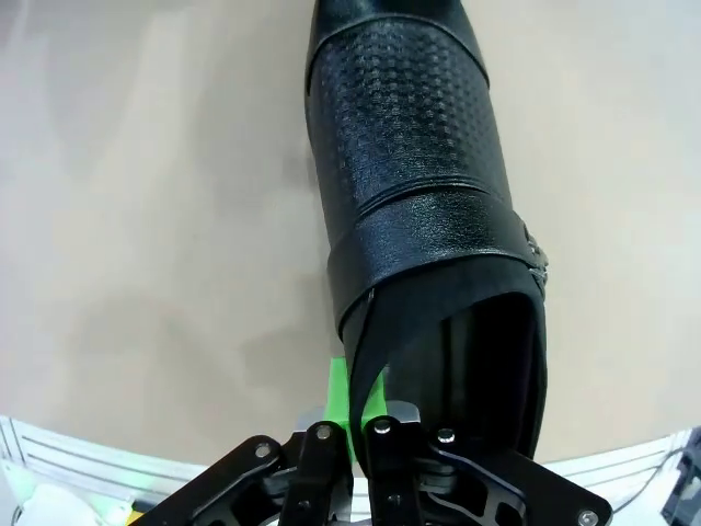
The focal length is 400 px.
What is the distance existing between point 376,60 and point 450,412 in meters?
0.137

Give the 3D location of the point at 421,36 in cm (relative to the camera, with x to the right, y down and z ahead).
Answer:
(2.5, -8.8, 13.1)

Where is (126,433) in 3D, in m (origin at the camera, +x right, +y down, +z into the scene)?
(-0.155, 0.111, 0.222)

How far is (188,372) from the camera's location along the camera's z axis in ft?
0.712

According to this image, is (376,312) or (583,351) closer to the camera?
(376,312)

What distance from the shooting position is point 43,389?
0.697 feet

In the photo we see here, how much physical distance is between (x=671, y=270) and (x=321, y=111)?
0.269 meters

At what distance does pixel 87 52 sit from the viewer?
17.3cm

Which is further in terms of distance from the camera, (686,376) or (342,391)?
(686,376)

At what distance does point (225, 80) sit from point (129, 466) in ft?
1.426

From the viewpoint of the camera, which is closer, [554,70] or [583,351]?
[554,70]

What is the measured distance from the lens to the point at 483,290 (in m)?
0.105

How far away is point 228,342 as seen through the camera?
0.706 ft

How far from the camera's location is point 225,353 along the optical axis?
0.216 meters

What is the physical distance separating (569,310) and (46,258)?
333mm

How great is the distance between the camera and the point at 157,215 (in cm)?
19.8

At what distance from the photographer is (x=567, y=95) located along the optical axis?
0.653 ft

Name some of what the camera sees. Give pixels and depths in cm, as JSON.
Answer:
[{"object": "shoe", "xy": [410, 164], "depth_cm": 12.0}]
